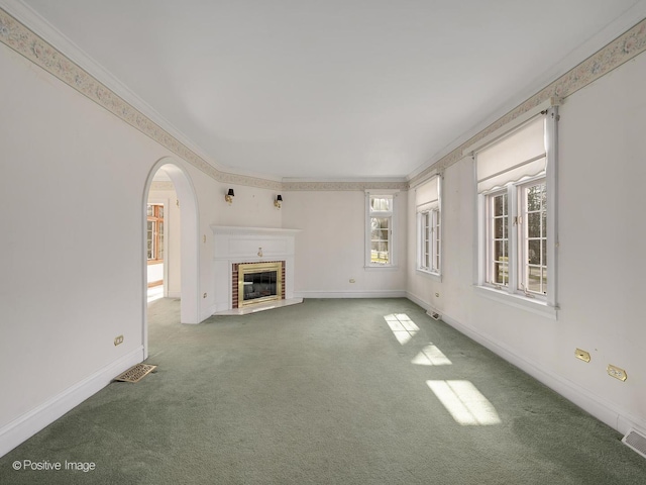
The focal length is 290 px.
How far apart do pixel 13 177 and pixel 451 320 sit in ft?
15.9

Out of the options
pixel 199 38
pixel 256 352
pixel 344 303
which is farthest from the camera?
pixel 344 303

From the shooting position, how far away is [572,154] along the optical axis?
226 cm

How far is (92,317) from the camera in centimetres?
239

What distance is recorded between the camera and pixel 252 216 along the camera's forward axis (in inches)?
230

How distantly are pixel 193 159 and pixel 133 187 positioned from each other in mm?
1536

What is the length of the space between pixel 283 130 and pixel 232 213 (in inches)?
90.9

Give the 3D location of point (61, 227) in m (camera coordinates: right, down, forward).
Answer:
(-1.91, -0.11, 2.08)

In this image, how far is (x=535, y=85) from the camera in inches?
102

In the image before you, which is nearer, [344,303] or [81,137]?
[81,137]

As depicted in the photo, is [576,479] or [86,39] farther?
[86,39]

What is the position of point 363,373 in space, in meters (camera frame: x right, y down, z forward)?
(0.40, 1.28, 2.80)

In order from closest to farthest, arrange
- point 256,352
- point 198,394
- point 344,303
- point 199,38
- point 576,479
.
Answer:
point 576,479 < point 199,38 < point 198,394 < point 256,352 < point 344,303

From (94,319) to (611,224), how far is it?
4.02m

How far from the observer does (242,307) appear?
17.7 feet

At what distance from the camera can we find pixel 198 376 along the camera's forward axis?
107 inches

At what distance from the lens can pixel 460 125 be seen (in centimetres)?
357

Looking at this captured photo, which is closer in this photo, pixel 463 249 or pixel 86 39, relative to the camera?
pixel 86 39

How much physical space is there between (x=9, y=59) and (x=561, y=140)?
394 centimetres

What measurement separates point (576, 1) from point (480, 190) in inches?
78.7

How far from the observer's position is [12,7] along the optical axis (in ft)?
5.65

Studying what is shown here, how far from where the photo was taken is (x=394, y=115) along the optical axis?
327 centimetres

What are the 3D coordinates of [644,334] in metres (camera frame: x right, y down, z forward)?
(2.01, 0.58, 1.79)
